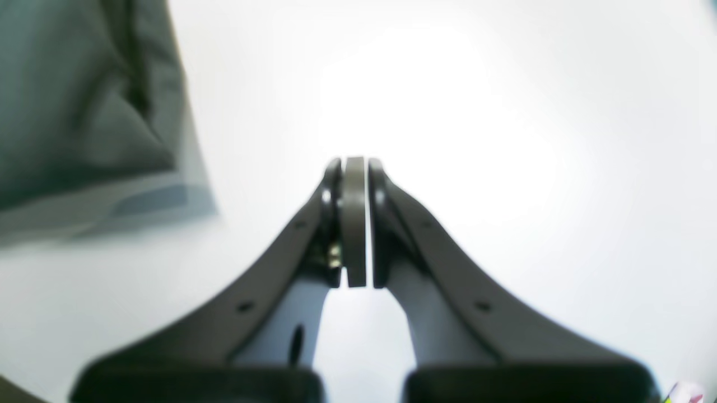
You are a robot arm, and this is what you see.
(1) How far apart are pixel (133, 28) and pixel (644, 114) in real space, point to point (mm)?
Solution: 436
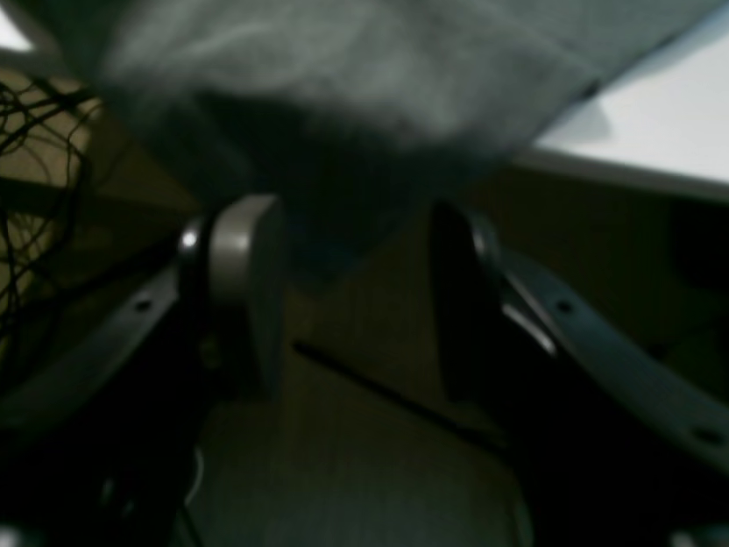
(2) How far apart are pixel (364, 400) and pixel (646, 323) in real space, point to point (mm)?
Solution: 518
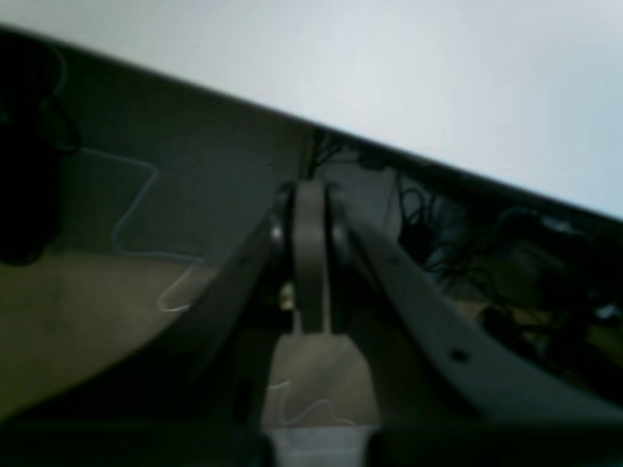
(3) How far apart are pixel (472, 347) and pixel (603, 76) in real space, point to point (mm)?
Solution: 174
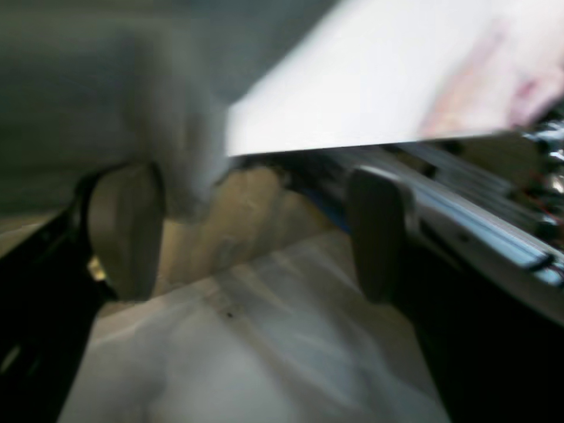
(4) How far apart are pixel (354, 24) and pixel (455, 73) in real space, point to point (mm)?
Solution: 195
